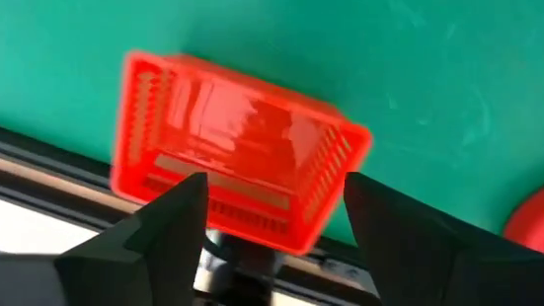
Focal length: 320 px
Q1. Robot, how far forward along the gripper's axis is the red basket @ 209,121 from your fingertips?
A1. Roughly 14.5 cm

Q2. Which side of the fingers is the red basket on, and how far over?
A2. Left 3.8 cm

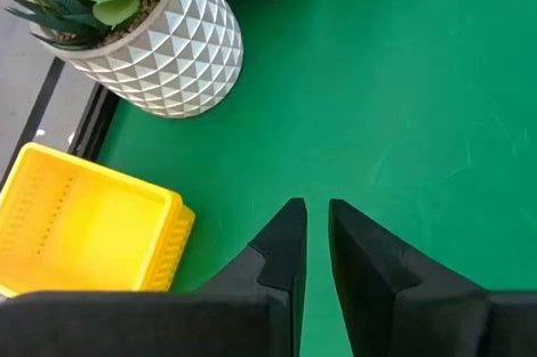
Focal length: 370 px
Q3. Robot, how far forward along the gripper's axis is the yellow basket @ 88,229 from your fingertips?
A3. Roughly 20.1 cm

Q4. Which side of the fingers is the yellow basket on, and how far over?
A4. Left 19.4 cm

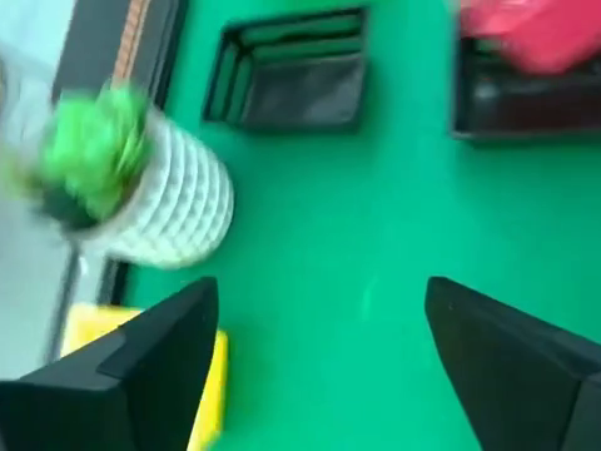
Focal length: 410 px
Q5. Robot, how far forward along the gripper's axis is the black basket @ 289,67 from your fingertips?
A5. Roughly 36.0 cm

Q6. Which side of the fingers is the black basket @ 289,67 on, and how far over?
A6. Left 0.5 cm

